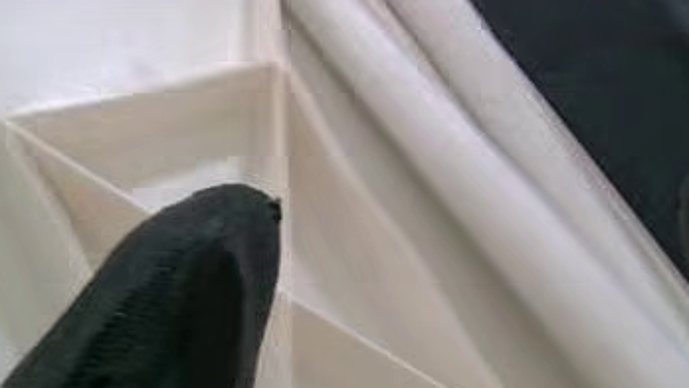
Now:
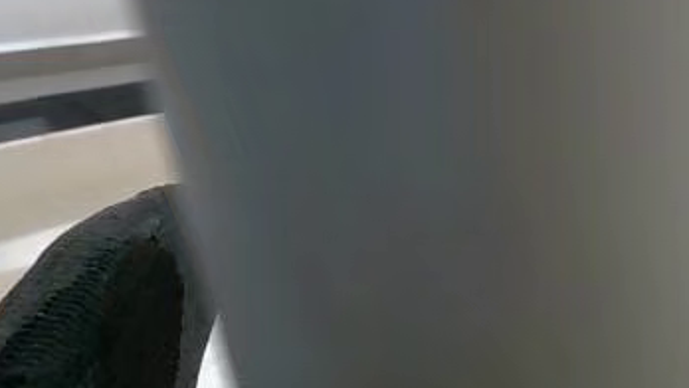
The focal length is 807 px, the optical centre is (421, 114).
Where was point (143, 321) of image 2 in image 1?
on the gripper
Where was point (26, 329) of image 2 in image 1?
on the gripper
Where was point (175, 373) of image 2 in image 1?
on the gripper
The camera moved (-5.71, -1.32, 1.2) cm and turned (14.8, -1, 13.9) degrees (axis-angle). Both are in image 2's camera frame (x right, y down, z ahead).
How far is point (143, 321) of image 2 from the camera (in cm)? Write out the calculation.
In image 1: it moves with the camera, so can't triangulate
Depth by eye ≈ 7.4 cm
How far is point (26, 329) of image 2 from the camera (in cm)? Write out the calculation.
In image 1: it moves with the camera, so can't triangulate
Depth by eye ≈ 6.7 cm
